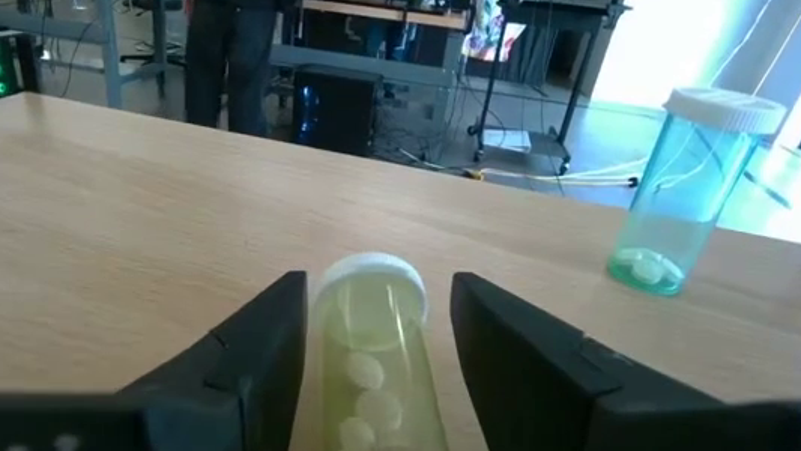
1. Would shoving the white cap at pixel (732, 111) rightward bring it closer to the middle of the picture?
no
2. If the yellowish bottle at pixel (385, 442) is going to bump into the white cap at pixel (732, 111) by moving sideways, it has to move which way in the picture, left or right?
right
